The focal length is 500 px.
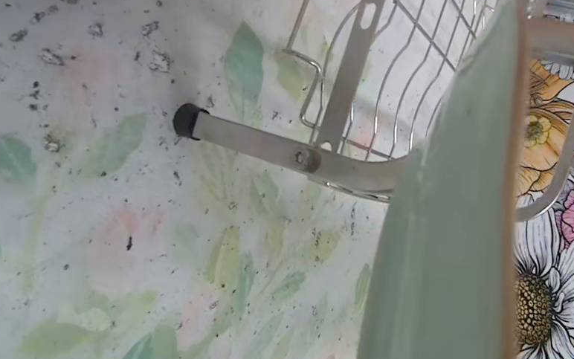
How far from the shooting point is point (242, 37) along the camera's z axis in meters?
0.280

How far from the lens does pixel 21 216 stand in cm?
22.2

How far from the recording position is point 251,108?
30.3 cm

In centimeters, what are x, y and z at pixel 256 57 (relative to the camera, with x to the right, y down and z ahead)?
(-1.5, -6.6, 29.2)

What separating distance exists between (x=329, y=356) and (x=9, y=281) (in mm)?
331

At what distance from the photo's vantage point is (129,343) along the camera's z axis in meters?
0.287

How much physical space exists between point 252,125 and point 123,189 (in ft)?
0.275

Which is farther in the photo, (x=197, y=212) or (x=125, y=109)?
(x=197, y=212)

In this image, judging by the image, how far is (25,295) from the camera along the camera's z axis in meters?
0.234

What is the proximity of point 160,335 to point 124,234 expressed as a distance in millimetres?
71

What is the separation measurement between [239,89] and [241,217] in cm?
7.8

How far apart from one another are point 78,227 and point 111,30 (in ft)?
0.265

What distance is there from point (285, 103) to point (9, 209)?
6.29 inches

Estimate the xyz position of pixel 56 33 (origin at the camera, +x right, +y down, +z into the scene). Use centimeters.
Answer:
(-8.4, -5.2, 20.8)

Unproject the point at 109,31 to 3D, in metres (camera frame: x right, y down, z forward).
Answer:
(-0.070, -0.058, 0.223)

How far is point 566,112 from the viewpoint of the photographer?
0.807 m

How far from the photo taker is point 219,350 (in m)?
0.352

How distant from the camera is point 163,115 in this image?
25.7 cm

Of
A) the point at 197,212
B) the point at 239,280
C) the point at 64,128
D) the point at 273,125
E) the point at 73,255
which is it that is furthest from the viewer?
the point at 239,280

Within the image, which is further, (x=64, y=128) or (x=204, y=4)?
(x=204, y=4)

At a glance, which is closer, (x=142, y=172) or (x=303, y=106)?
(x=142, y=172)

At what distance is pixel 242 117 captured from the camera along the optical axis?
30.0cm

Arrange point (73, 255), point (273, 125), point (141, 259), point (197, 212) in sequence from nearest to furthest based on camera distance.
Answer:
point (73, 255), point (141, 259), point (197, 212), point (273, 125)
